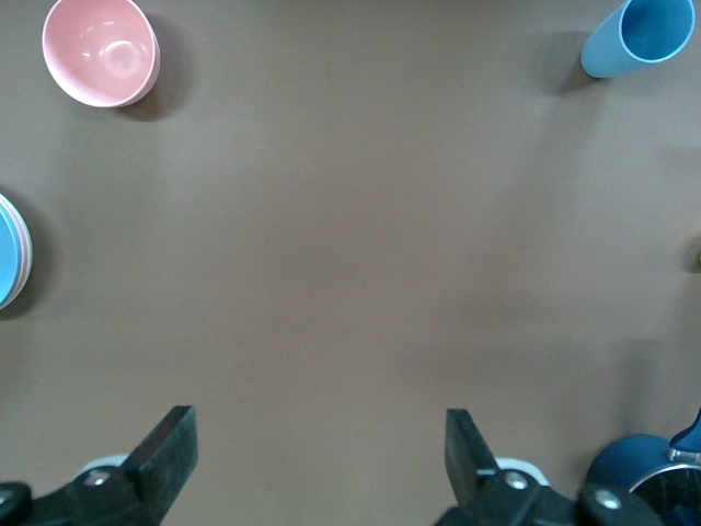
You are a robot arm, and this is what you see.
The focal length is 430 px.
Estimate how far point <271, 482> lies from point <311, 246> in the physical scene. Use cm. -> Somewhere around 37.2 cm.
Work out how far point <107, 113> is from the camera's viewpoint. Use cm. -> Roughly 56.9 cm from the viewpoint.
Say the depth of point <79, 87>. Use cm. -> About 53.7 cm from the camera.
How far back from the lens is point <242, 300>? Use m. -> It's about 0.604 m away.
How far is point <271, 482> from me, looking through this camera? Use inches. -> Estimated at 25.5 in.
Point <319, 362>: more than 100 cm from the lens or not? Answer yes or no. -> no
